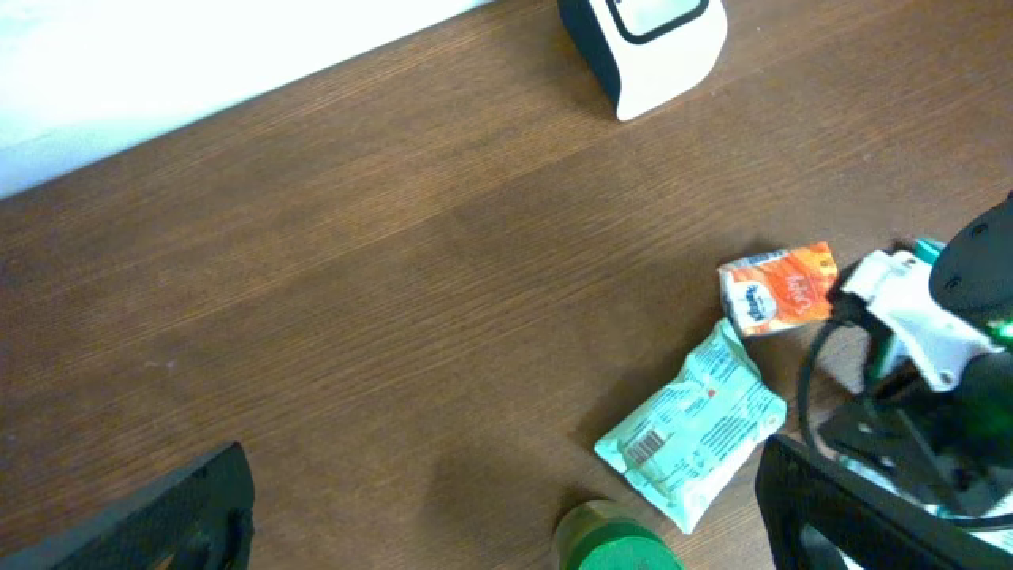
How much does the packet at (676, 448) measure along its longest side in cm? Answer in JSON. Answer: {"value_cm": 11.2}
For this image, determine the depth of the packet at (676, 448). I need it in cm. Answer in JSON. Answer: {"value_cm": 34.0}
